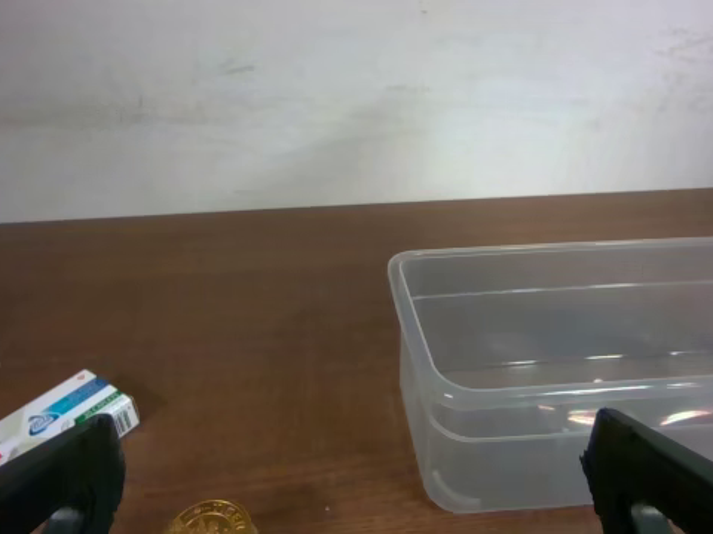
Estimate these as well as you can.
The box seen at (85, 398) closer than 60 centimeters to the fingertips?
Yes

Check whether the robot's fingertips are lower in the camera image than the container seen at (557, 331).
Yes.

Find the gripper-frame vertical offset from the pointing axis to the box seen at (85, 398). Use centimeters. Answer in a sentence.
Go 13.4 centimeters down.

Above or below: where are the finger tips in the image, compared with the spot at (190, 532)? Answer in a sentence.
In the image, the finger tips are above the spot at (190, 532).

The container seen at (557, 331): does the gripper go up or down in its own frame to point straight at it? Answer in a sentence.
Shift down.

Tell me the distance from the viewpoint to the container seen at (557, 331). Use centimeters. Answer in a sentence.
It's roughly 34.7 centimeters from the lens.

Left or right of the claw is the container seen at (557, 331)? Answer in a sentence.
Pretty sure it's right.

